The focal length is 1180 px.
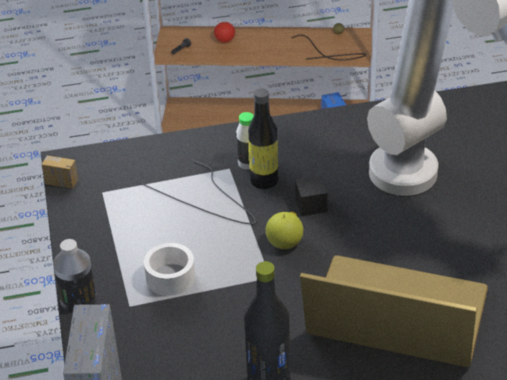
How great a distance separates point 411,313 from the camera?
6.609ft

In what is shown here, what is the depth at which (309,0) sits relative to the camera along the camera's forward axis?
471.2 centimetres

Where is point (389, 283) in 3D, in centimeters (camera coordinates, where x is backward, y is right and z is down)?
(-225.0, 26.0, 17.9)

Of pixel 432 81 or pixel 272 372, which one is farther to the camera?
pixel 432 81

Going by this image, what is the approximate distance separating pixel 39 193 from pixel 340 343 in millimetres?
1945

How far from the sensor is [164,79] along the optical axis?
417.7cm

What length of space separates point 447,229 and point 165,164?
626 millimetres

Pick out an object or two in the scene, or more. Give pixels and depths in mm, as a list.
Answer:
- bottle [74,276]: 2174 mm

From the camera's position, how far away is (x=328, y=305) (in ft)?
6.805

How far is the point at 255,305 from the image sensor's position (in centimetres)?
192.7

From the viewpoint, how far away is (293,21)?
15.091ft

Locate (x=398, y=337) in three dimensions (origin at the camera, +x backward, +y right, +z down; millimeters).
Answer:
(-2090, 258, 262)

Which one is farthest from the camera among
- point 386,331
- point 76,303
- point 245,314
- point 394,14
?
point 394,14

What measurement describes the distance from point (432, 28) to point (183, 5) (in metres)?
2.642

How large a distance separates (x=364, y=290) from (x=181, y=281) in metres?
0.410

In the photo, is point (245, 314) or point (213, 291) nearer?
point (245, 314)

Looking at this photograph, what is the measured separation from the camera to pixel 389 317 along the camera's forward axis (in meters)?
2.044

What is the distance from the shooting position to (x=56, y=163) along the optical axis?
2484 millimetres
